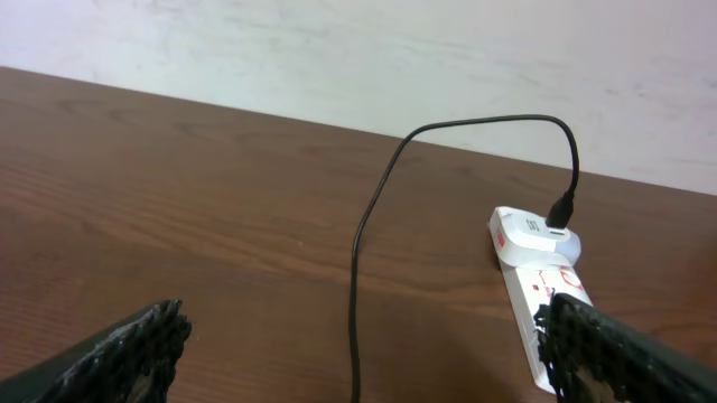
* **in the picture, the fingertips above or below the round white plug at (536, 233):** below
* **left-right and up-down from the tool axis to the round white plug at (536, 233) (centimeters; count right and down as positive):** 15.7, 8.7
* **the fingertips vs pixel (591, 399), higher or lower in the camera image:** higher
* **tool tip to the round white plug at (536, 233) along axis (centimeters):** 20.4
